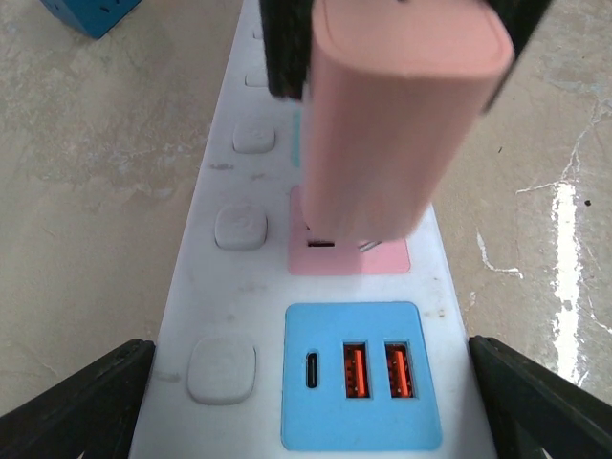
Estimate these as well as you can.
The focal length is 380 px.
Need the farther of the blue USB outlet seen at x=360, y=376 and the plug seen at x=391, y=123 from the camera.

The blue USB outlet, it's more distant.

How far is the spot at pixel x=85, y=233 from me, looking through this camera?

It's 23.3cm away.

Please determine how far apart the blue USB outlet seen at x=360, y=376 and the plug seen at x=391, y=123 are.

5.9cm or so.

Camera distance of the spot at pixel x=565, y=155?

It's 20.3cm away.

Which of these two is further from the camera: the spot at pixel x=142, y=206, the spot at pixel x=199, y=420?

Farther: the spot at pixel x=142, y=206

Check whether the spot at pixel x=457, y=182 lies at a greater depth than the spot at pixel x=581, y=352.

Yes.

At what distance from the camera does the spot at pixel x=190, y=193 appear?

Roughly 23.2cm.

